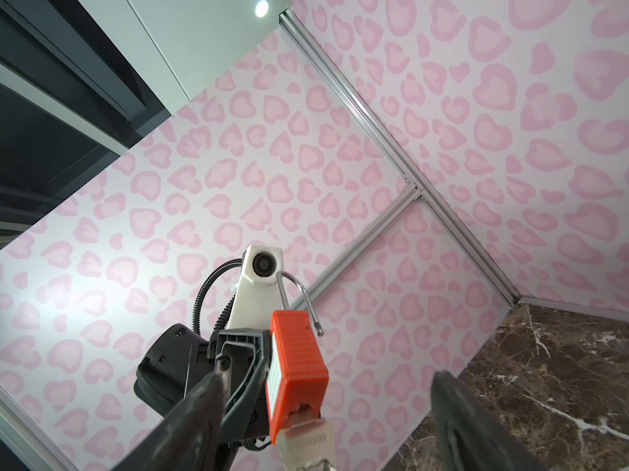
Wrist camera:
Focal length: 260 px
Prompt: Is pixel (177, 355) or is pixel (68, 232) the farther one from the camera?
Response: pixel (68, 232)

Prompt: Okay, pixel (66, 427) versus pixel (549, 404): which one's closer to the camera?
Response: pixel (549, 404)

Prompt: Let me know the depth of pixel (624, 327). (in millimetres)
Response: 442 millimetres

